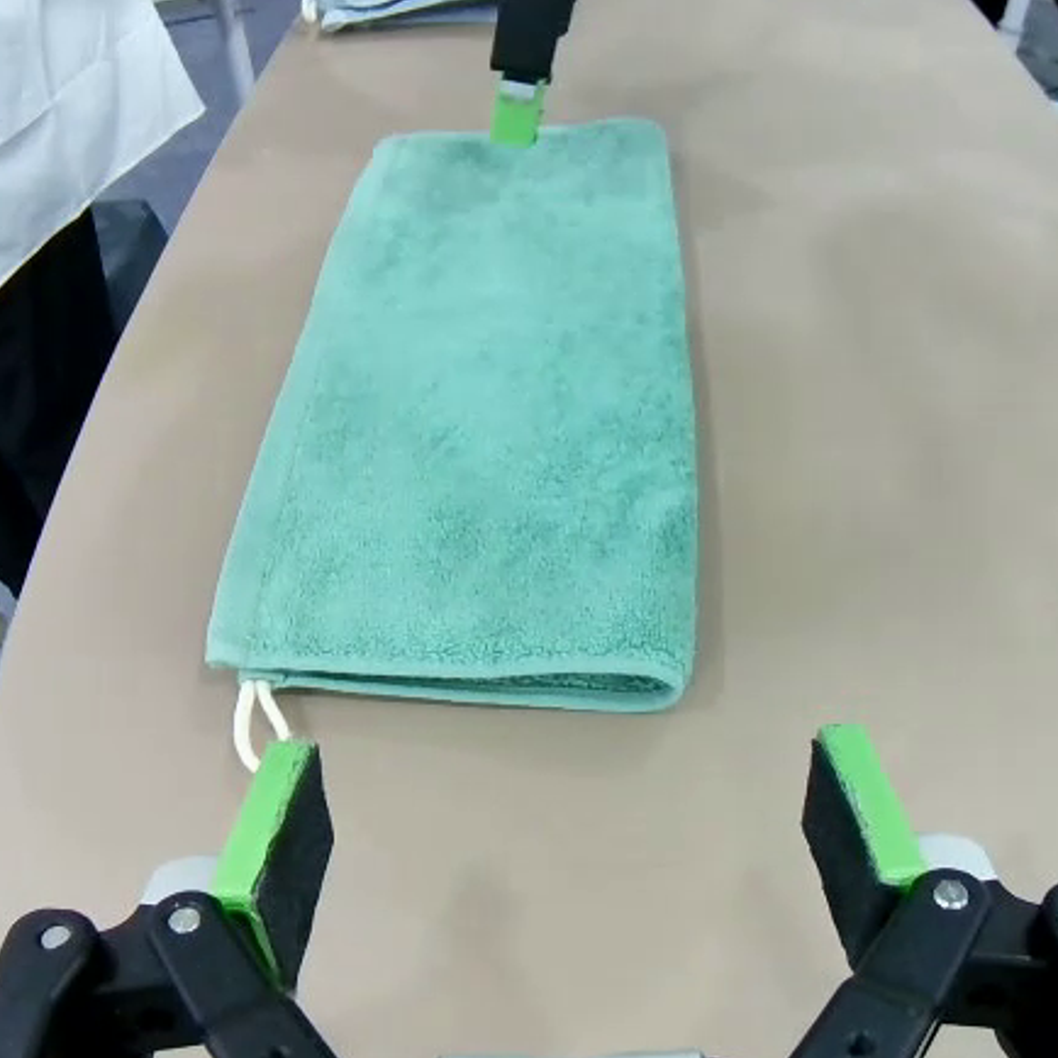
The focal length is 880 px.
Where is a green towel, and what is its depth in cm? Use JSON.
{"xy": [466, 530], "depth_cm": 33.8}
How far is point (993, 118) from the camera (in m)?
0.54
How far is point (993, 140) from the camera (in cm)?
52.0
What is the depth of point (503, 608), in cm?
31.7
